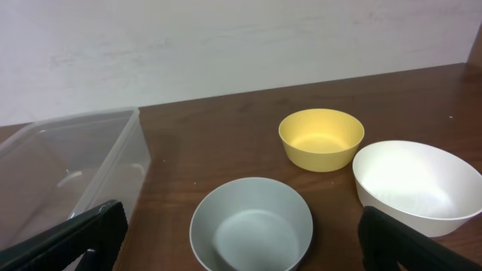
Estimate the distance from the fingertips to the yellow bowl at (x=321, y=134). 33.8 centimetres
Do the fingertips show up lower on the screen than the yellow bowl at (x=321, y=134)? Yes
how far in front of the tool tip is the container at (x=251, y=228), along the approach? 13.9 centimetres
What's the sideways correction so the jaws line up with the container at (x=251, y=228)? Right by 1.4 centimetres
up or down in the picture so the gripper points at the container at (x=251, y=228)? Down
